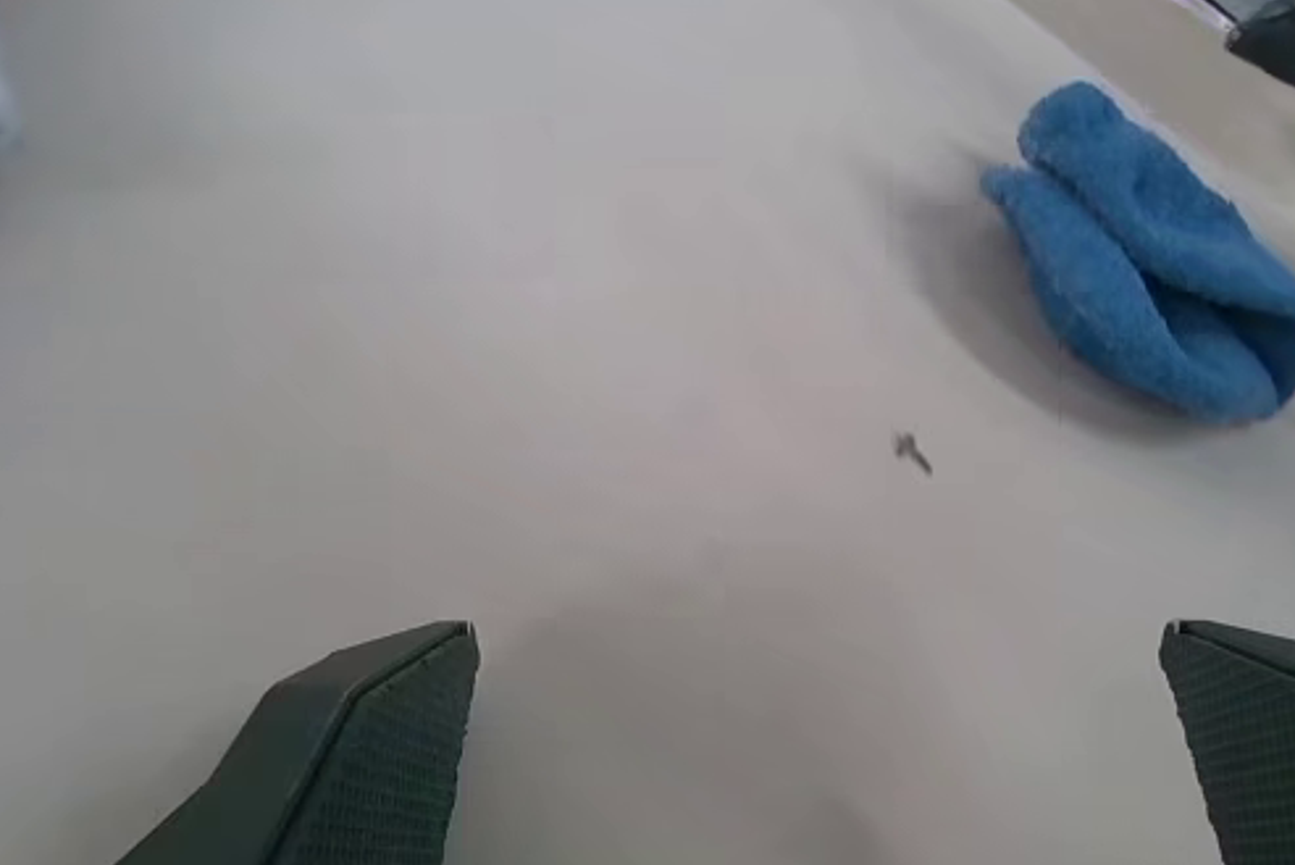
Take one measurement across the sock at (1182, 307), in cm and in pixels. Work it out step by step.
True span ≈ 8.3 cm
Edge pixels: (1020, 154), (1283, 403)
Apparent span = sqrt((1283 - 1020)^2 + (403 - 154)^2) = 362 px
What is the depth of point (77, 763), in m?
0.09
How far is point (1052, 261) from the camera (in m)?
0.21
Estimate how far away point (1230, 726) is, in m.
0.09
